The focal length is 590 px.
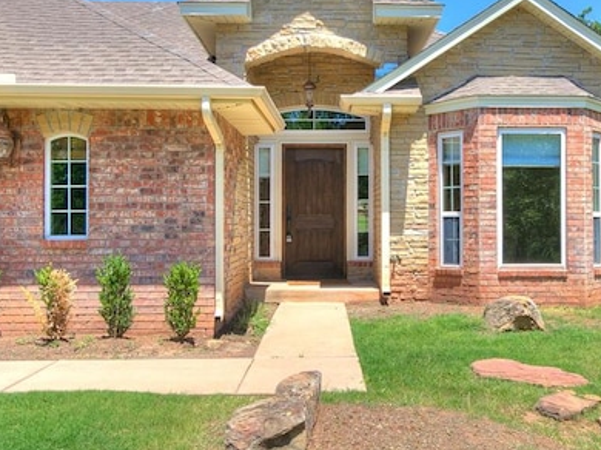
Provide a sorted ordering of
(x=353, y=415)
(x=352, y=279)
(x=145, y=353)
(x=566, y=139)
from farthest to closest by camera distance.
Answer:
(x=352, y=279) → (x=566, y=139) → (x=145, y=353) → (x=353, y=415)

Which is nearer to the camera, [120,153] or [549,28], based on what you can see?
[120,153]

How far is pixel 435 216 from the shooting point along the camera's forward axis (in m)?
9.85

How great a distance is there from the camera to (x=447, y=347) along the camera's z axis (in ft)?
22.5

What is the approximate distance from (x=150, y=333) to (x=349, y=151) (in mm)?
5734

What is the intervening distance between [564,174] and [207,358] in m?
6.19

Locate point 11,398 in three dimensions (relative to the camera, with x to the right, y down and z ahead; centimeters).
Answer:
(-250, 149, 508)

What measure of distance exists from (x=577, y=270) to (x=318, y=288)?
412 centimetres

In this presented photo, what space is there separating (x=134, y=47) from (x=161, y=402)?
16.9ft

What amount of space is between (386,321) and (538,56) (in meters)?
5.25

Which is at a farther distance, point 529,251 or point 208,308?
point 529,251

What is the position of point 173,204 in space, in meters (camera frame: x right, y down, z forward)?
(-1.67, -0.28, 7.74)

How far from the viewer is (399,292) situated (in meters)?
10.0

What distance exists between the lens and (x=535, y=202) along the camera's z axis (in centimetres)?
930

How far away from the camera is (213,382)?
5.59 meters

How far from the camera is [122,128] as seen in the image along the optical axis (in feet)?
25.1

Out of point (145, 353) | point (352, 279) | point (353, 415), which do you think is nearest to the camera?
point (353, 415)

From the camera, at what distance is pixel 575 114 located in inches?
364

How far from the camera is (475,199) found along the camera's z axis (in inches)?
364

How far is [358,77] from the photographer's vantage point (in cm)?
1154

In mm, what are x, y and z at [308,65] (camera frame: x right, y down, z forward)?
(163, -3141, 11557)

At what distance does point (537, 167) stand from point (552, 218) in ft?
2.72

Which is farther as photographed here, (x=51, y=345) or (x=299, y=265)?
(x=299, y=265)
